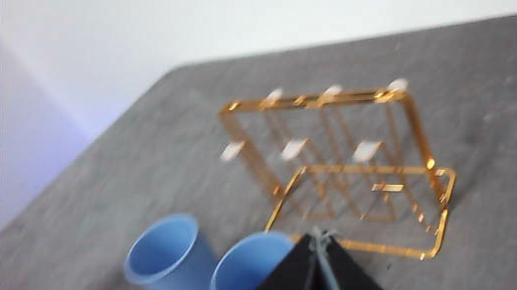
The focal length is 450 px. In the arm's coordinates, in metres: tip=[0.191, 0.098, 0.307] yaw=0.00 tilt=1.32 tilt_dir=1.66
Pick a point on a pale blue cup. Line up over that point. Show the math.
Pale blue cup: pixel (251, 260)
Where the gripper would land: below the image
Error right in the image ≈ -0.145 m
Error up in the image ≈ 0.201 m
Image right, in the arm's axes = (cos(yaw), sin(yaw)) = (cos(0.00), sin(0.00)) = (1.000, 0.000)
Image up, in the arm's axes = (-sin(yaw), cos(yaw)) = (0.000, 1.000)
Move = error right · image right + error up · image up = -0.145 · (1.000, 0.000) + 0.201 · (0.000, 1.000) = (-0.145, 0.201) m
New position = tip + move = (0.191, 0.098) + (-0.145, 0.201) = (0.046, 0.299) m
Distance to move = √((-0.145)² + 0.201²) = 0.248 m
Lined up already (within 0.02 m)? 0.248 ≥ 0.02, so no
